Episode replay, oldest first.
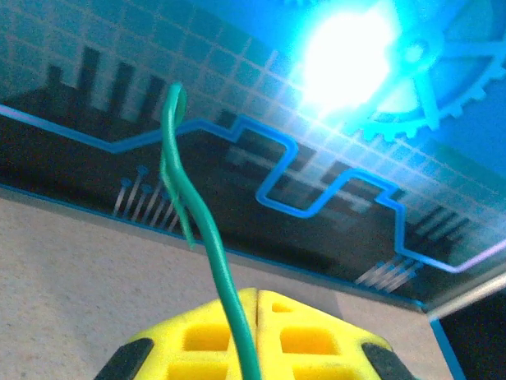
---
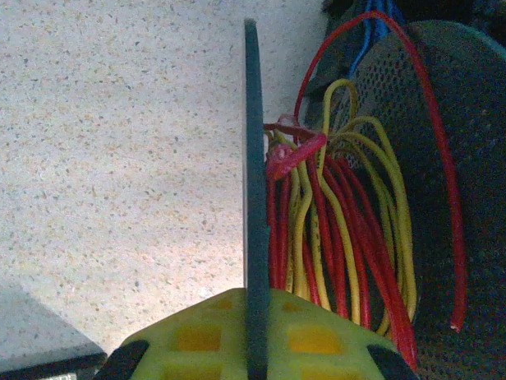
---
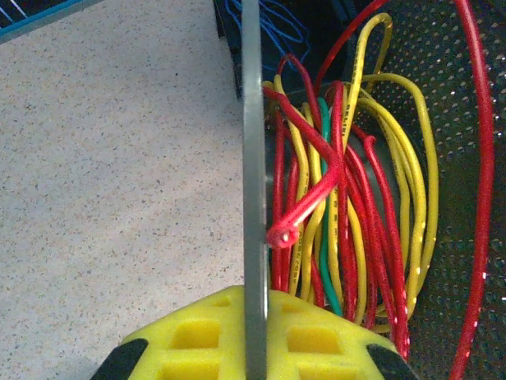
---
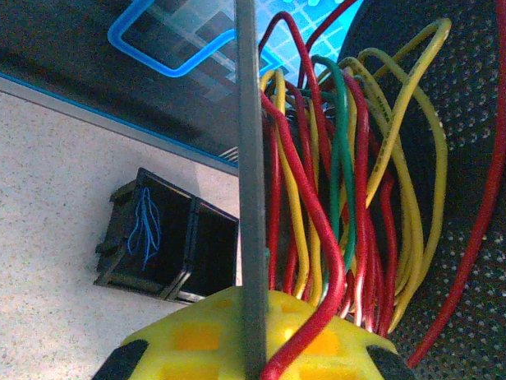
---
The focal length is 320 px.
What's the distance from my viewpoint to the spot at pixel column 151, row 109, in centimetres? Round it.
60 centimetres
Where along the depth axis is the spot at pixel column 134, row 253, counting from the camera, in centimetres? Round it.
53 centimetres
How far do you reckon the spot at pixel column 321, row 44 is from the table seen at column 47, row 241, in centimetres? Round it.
50 centimetres
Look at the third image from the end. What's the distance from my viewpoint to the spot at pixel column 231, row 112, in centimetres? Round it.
31 centimetres
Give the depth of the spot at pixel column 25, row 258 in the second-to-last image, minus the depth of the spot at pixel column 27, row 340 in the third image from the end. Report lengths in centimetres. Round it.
5 centimetres
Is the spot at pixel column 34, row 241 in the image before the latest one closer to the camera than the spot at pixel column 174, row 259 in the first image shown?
yes
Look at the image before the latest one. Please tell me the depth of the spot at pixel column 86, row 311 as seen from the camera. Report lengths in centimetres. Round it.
32 centimetres
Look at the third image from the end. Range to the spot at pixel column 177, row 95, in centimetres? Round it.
30 centimetres
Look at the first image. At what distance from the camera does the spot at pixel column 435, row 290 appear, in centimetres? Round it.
88 centimetres
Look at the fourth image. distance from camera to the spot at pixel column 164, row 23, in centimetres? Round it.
43 centimetres
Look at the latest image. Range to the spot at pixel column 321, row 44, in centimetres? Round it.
50 centimetres
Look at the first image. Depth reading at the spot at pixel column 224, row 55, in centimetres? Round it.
42 centimetres
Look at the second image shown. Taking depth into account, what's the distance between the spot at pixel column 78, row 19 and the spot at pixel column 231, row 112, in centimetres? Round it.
15 centimetres
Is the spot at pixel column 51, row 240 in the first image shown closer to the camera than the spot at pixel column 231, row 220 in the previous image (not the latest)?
no
